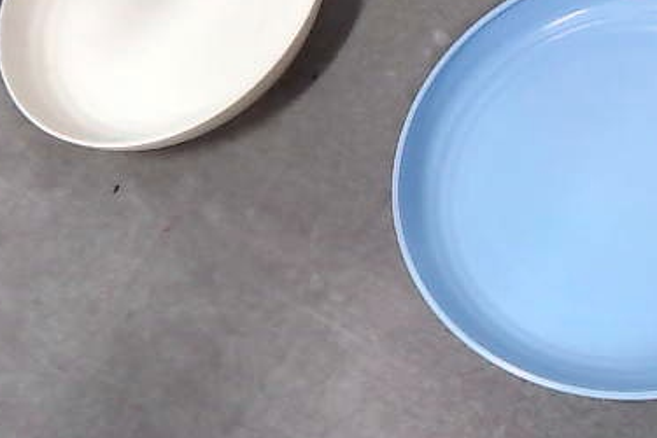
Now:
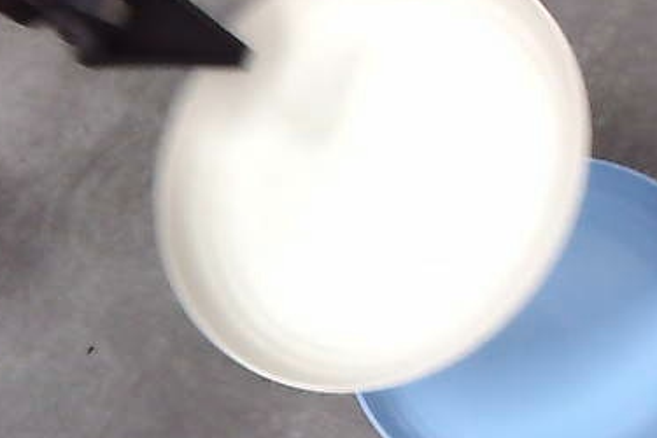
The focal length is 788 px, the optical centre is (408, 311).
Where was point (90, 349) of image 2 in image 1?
[116, 188]
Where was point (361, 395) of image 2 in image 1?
[411, 258]
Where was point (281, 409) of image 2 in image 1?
[321, 267]
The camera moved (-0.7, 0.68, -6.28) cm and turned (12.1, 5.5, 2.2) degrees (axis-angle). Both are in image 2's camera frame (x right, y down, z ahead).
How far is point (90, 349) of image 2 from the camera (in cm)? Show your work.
In image 1: (116, 188)
Lens distortion: small
With the camera's turn undone = (116, 188) rotated by (-12.1, -5.5, -2.2) degrees = (28, 367)
Parallax in x = 28 − 90 = -62 px
Pixels from centre = 28 − 408 = -380 px
Depth = (focal length × move right − pixels from centre × move ahead) ÷ parallax = (788 × (-0.7) − (-380) × (-6.28)) ÷ (-62) = (-551.6 − 2386.4) ÷ (-62) = -2938 ÷ (-62) = 47.4 cm
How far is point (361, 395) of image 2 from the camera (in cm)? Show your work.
In image 1: (411, 258)
Lens distortion: small
With the camera's turn undone = (411, 258) rotated by (-12.1, -5.5, -2.2) degrees = (336, 427)
Parallax in y = 427 − 395 = 32 px
Pixels from centre = 427 − 311 = 116 px
Depth = (focal length × move down − pixels from centre × move ahead) ÷ parallax = (788 × 0.68 − 116 × (-6.28)) ÷ 32 = (535.84 − (-728.48)) ÷ 32 = 1264.32 ÷ 32 = 39.5 cm
